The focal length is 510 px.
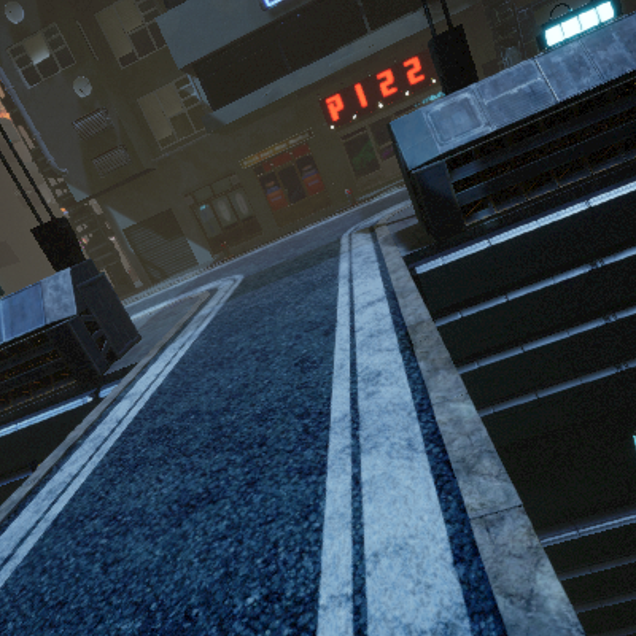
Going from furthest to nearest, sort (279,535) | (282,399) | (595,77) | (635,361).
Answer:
(635,361) > (595,77) > (282,399) > (279,535)

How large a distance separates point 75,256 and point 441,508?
10.7m

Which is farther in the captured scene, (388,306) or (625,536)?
(625,536)

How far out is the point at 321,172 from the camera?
19896 millimetres

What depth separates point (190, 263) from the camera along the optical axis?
70.2 feet

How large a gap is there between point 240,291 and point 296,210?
965 cm

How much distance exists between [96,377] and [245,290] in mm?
3725

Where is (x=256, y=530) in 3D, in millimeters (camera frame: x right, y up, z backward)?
(-398, -1390, -3247)

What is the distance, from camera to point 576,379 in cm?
859

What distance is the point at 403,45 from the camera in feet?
55.9

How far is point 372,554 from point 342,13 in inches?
663

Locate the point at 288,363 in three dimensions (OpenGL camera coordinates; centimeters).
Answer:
(-34, -55, -594)

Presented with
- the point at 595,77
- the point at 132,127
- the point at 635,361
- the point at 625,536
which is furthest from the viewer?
the point at 132,127

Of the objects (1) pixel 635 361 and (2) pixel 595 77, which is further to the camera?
(1) pixel 635 361

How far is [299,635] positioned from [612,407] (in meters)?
8.11

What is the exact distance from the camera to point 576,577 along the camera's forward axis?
982 cm

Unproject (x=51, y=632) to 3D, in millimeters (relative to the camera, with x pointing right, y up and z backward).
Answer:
(-1689, -1999, -3125)

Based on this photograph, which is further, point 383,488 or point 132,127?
point 132,127

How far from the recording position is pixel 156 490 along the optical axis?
4330 mm

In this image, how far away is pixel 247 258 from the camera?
670 inches

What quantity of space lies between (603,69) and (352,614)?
27.5 ft

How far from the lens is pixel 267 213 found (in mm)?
20487

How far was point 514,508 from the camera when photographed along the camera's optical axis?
2547 millimetres
